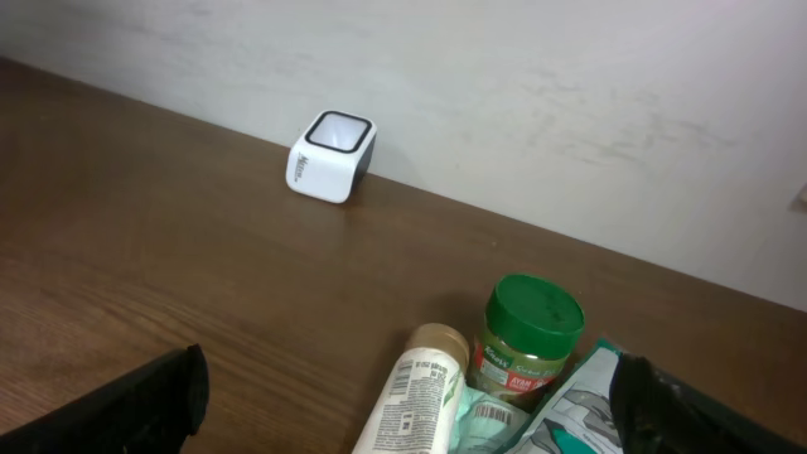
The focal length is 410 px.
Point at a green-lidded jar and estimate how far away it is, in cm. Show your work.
Position in the image: (527, 336)
Edge pixels: (486, 323), (566, 359)
Apparent size = sqrt((566 - 486)**2 + (359 - 323)**2) = 88 px
Physical size ~ 5.8 cm
Depth = focal length * physical size / apparent size = 410 * 5.8 / 88 = 27.0 cm
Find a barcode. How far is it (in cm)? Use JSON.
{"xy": [488, 411], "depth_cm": 26.8}
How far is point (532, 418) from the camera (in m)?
0.25
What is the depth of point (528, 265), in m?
0.51
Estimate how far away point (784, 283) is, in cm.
55.4
